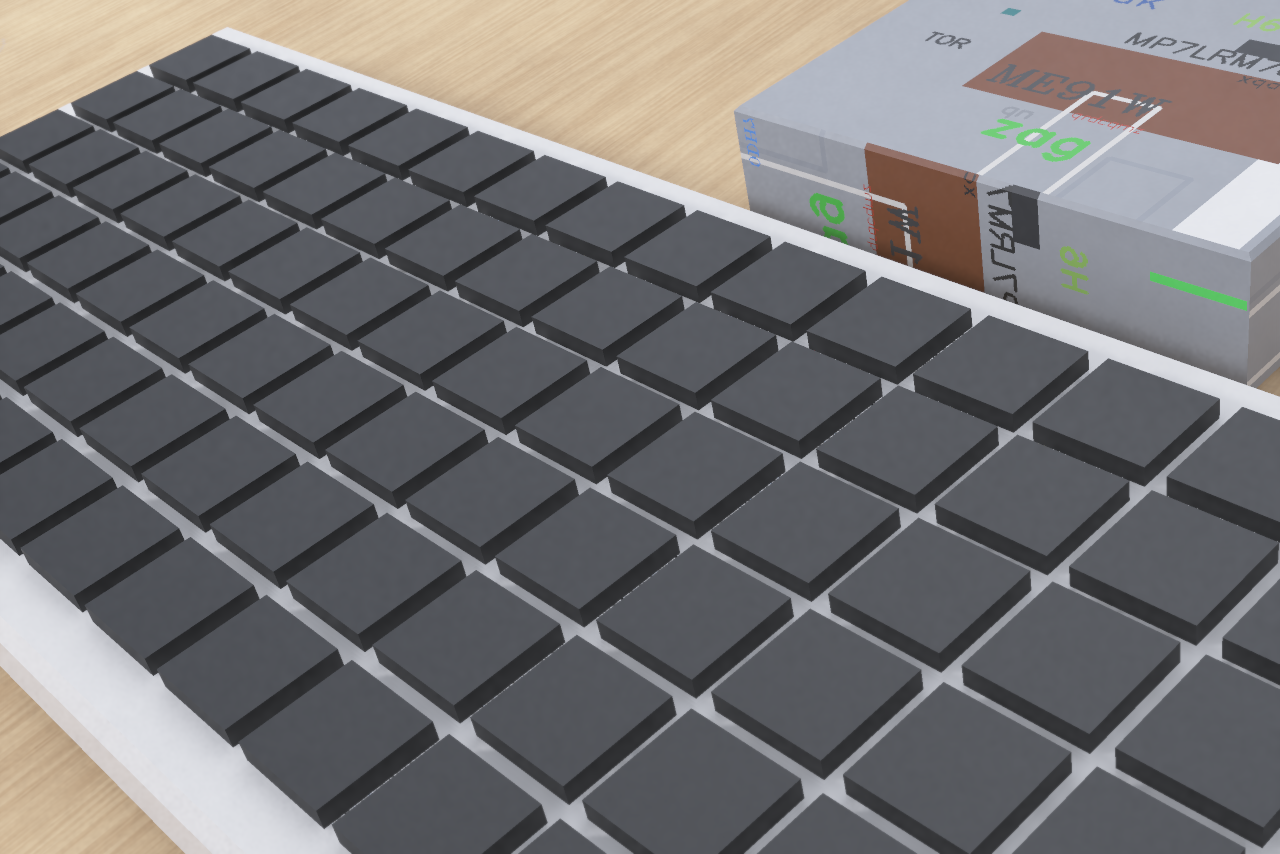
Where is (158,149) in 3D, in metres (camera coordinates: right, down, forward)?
(-0.094, -0.054, 0.330)

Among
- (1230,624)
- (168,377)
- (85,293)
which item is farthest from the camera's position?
(85,293)

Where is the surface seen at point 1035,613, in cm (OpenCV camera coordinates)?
(4.3, 2.0, 18.4)

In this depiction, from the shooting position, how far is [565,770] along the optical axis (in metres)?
0.18

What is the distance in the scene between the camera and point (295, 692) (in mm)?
198

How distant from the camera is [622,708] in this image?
0.603ft

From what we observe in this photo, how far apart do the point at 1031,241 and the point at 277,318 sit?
0.12 meters

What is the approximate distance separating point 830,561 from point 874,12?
191mm

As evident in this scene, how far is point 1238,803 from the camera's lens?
0.16m

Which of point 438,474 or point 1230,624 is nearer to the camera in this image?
point 1230,624

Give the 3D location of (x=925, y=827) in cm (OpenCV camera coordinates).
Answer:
(2.8, 3.9, 16.4)

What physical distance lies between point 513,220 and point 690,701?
0.12 meters

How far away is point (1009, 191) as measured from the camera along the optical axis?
244 mm

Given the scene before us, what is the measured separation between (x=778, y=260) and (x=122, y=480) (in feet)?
0.33

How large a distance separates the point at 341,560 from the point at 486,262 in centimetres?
7.0

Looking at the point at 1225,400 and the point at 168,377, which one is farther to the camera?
the point at 168,377

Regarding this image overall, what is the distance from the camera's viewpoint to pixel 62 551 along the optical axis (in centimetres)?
22.6

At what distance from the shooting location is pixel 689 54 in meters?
0.36

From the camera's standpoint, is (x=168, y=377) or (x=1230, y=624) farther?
(x=168, y=377)

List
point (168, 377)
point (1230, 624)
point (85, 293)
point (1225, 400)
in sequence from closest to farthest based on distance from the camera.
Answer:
point (1230, 624)
point (1225, 400)
point (168, 377)
point (85, 293)

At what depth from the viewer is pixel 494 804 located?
6.94 inches

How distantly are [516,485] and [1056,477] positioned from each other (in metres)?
0.07

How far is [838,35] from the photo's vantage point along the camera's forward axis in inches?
13.77
